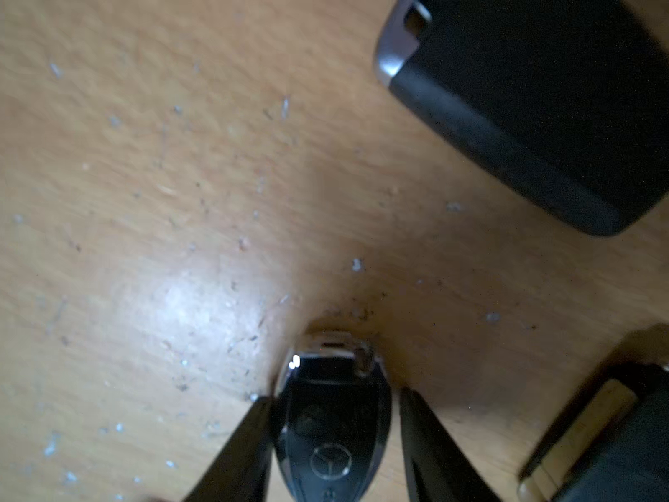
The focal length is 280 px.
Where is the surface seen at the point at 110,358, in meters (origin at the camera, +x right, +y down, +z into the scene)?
(-0.077, 0.034, 0.096)

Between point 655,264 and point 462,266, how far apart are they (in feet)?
0.193

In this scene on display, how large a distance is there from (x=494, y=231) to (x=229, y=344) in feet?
0.296

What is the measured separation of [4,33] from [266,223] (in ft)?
0.271

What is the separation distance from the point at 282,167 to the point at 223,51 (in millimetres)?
31

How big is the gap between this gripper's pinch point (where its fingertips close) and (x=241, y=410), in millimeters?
33

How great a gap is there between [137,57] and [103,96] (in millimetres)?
14

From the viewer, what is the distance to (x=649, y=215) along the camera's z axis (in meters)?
0.084

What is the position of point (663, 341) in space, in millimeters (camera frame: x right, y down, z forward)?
(107, 28, 93)

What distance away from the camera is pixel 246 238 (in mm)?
85

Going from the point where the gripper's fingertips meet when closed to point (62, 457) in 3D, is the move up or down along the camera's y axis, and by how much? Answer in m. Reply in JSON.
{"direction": "down", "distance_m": 0.023}

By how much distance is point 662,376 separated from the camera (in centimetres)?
8.3

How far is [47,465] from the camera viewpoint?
0.350ft

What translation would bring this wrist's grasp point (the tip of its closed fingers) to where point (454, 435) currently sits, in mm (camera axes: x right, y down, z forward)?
(44, 12, 6)

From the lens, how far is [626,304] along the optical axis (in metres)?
0.090

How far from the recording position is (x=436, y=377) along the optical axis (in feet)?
0.316

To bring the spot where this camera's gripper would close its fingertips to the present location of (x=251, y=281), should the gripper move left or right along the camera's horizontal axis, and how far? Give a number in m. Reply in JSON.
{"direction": "left", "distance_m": 0.026}

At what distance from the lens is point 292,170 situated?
0.081 metres

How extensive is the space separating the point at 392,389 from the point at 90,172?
0.114 m

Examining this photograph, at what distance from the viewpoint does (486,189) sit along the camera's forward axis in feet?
0.269

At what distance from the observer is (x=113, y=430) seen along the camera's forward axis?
4.04 inches

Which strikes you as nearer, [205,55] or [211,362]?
[205,55]

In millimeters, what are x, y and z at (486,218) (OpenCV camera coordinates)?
(45, -9, 84)
